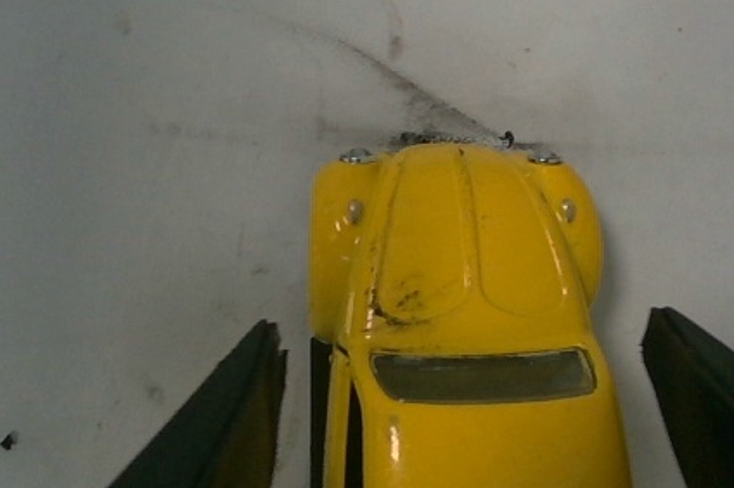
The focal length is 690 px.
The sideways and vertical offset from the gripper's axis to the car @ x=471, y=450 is 0.4 centimetres right and 0.2 centimetres down.
